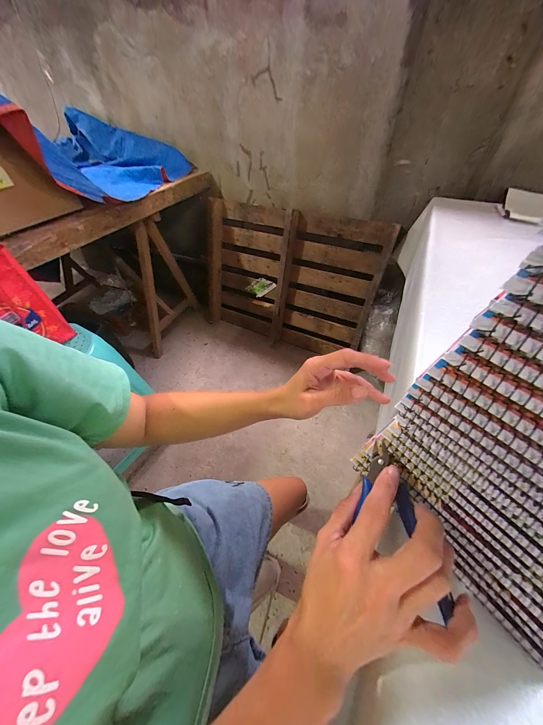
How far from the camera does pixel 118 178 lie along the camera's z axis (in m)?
1.063

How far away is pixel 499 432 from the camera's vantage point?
134 millimetres

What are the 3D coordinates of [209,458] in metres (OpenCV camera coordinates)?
(-0.277, 0.428, 1.076)

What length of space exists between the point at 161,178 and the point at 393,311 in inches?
47.33

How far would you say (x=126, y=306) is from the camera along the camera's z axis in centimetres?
156.7

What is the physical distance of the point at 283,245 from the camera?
4.092 feet

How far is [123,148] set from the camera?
1.226 meters

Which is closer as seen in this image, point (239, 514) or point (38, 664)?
point (38, 664)

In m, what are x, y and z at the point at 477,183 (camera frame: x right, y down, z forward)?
(0.753, -0.654, 0.878)

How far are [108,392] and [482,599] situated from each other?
0.397 meters

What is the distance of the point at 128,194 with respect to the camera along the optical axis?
1.013 metres

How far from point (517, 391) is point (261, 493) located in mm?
458

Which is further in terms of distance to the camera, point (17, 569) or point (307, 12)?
point (307, 12)

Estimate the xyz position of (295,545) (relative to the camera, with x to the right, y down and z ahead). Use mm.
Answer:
(87, 664, 873)

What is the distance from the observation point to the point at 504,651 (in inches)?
7.37

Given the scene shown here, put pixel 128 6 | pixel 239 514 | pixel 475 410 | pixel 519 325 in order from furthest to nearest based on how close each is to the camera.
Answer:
pixel 128 6
pixel 239 514
pixel 475 410
pixel 519 325

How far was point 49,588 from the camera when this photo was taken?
151 mm

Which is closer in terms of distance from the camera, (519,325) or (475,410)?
(519,325)

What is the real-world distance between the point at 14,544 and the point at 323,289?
1.319 meters

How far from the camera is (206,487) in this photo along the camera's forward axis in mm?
446

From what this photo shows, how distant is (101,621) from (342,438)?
105.5 cm

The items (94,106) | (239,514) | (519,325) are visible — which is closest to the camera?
(519,325)

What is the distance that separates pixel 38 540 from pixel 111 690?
106 millimetres
